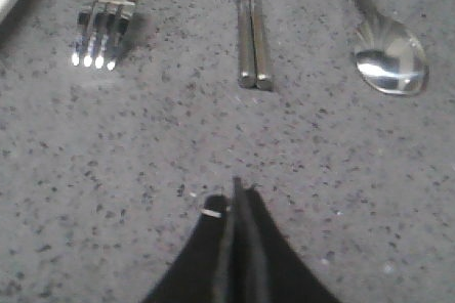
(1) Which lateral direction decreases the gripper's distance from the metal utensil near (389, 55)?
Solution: right
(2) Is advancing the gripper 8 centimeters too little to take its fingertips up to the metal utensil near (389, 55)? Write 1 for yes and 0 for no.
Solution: 1
